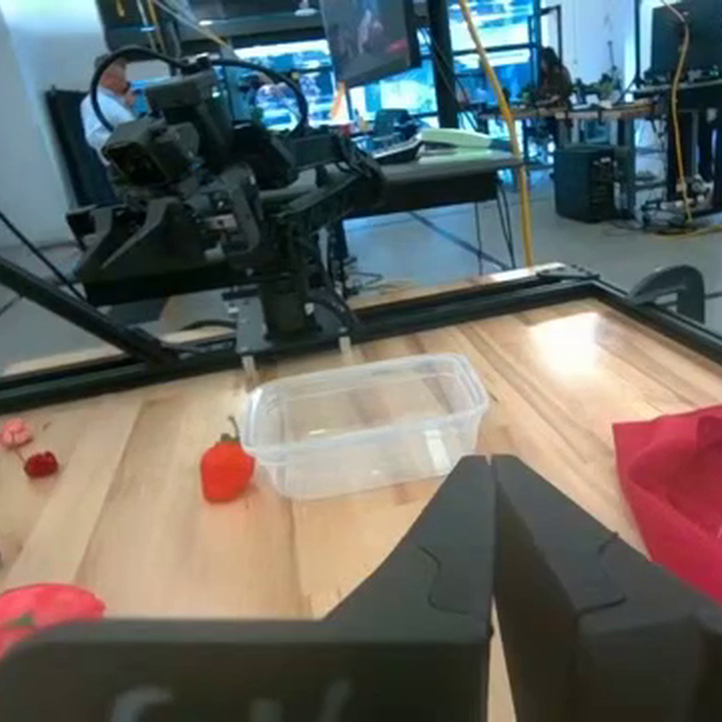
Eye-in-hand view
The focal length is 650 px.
Input: If we only count the gripper's forward direction, how far is the red oval fruit near (33, 608) from the fingertips?
Output: Approximately 0.162m.
Input: From the fingertips, how far forward (along the gripper axis) is the cloth near (720, 460)?
Output: Approximately 0.250m.
Input: What left-right and up-down translation of the end effector aligns it with the red oval fruit near (33, 608), leaving depth alone?
Output: Left by 0.209m and down by 0.170m.
Input: Which way to the cloth near (720, 460) from the tool tip, left or right?
Output: Right.
